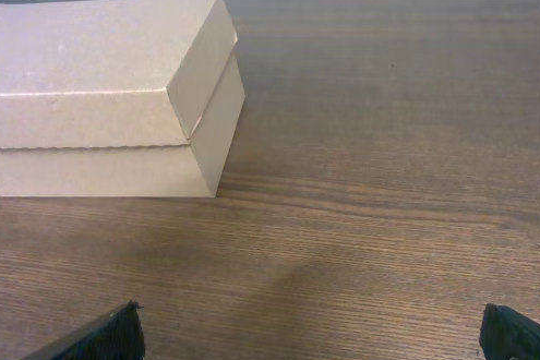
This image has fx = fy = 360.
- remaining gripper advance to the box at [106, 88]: 14.0 cm
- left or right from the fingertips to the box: Left
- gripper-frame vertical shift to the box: Up 4.1 cm
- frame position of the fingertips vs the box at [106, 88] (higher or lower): Lower
